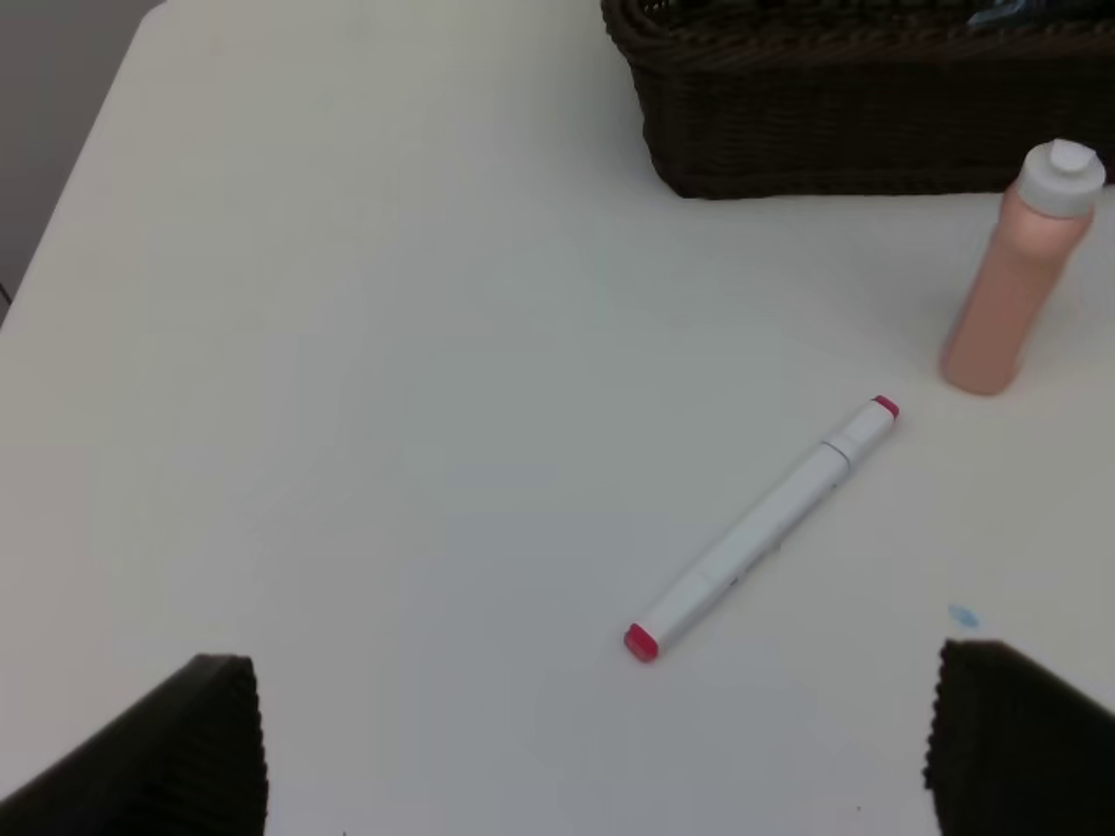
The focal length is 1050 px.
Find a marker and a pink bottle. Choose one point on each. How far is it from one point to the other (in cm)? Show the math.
Marker: at (762, 528), depth ~ 38.3 cm
Pink bottle: at (1014, 281), depth ~ 37.7 cm
Difference in the image plane ~ 12.5 cm
Depth difference = 38.3 - 37.7 = 0.6 cm
Distance = sqrt(difference in the image plane**2 + depth difference**2) = sqrt(12.5**2 + 0.6**2) = 12.5 cm
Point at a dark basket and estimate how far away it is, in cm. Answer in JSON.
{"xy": [837, 122], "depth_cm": 45.7}
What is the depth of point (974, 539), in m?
0.389
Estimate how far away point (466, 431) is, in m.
0.430
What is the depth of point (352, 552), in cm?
39.6
